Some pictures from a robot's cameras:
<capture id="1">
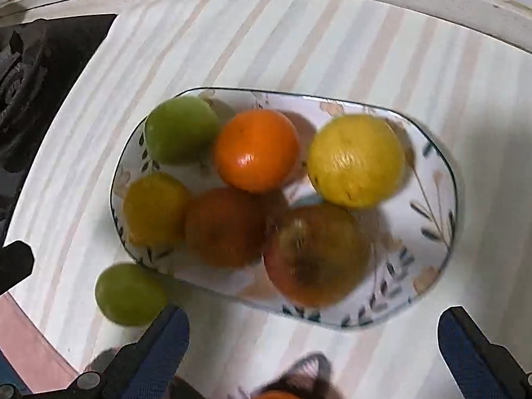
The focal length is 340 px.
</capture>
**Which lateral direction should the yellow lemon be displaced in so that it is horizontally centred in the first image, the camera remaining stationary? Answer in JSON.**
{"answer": "left"}

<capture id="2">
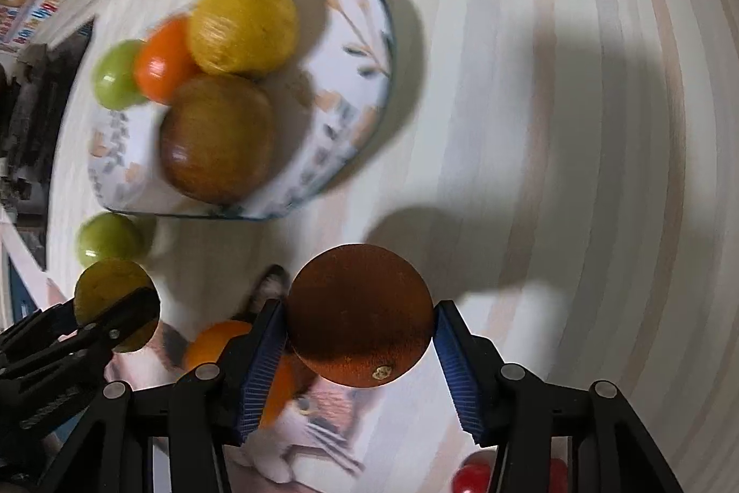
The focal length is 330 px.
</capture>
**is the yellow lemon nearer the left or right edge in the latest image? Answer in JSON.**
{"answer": "left"}

